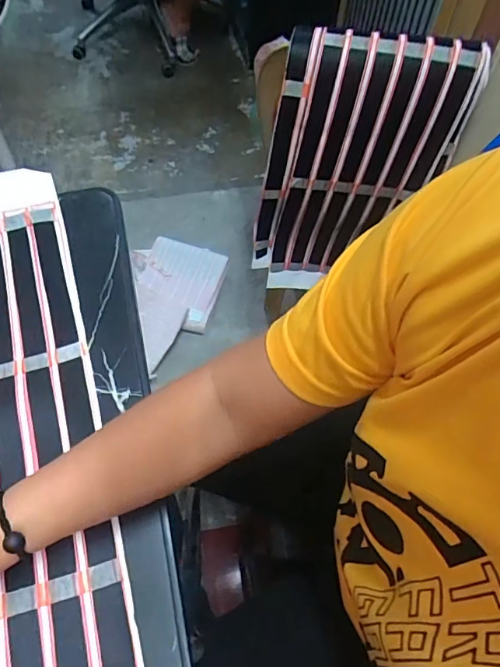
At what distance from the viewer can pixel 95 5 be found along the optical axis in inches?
90.80

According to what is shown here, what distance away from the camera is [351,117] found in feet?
2.36

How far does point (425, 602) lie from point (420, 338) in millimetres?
168

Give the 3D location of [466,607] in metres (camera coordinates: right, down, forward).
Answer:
(0.123, 0.155, 0.264)

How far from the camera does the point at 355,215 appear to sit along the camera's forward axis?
2.729 ft

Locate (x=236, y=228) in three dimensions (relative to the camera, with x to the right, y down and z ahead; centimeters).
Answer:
(-4.5, -33.8, 156.5)

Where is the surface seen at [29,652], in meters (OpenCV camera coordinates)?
(-0.176, 0.254, 0.355)

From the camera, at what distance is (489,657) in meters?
0.23

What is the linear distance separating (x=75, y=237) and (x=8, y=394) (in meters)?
0.22

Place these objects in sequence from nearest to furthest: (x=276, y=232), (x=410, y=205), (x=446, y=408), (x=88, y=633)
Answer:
(x=446, y=408) < (x=410, y=205) < (x=88, y=633) < (x=276, y=232)

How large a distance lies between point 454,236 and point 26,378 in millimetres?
412

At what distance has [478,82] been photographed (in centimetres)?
68.9

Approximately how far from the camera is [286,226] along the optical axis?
0.87 m

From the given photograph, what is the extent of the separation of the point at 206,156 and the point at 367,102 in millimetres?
1148

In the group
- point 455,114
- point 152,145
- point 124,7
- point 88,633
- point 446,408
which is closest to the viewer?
point 446,408

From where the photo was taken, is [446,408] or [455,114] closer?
[446,408]

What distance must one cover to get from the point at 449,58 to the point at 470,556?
658 millimetres

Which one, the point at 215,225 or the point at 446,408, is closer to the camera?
the point at 446,408

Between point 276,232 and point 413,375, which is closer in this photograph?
point 413,375

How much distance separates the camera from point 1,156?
123.5 centimetres

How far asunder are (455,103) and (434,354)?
1.914 feet

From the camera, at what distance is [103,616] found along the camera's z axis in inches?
14.58

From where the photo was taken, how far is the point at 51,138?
176.3cm
